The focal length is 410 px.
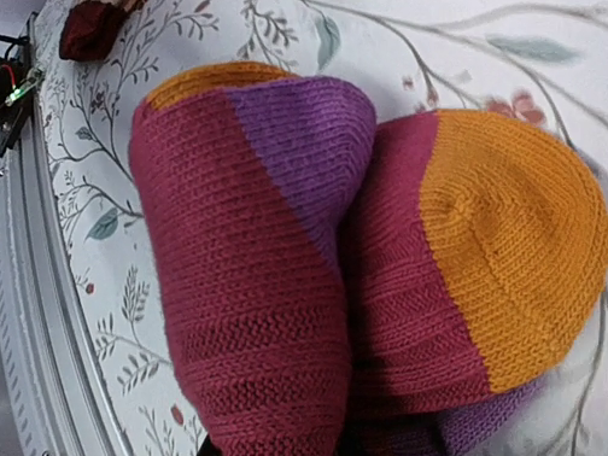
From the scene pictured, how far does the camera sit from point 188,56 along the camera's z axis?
0.590ft

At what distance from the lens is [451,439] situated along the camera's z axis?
0.269 feet

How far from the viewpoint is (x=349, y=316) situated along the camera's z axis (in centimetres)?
9.2

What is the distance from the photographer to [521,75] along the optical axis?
9.5 centimetres

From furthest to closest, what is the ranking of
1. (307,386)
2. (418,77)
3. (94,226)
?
(94,226), (418,77), (307,386)

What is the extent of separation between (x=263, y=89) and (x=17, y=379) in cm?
26.7

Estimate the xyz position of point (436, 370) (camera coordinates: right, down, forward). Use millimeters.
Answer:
(28, 30, 81)

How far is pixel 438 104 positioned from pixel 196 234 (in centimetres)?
7.6

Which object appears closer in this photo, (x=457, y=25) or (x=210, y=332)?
(x=210, y=332)

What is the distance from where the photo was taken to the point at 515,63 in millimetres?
97

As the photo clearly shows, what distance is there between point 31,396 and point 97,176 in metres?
0.145

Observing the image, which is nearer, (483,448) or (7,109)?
(483,448)

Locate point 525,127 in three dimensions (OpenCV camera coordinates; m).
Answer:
(0.054, -0.024, 0.089)

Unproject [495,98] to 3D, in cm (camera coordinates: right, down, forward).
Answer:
(5.2, -3.4, 9.9)

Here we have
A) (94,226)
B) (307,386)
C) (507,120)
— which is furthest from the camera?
(94,226)

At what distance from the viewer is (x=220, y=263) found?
0.234 feet

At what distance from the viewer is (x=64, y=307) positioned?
0.198 meters

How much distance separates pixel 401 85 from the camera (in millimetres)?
115

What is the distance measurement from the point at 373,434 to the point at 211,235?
6.0 cm

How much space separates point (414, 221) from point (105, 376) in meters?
0.154

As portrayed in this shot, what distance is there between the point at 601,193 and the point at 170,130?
0.092 metres

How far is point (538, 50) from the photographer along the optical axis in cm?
9.3

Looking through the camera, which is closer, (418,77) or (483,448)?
(483,448)
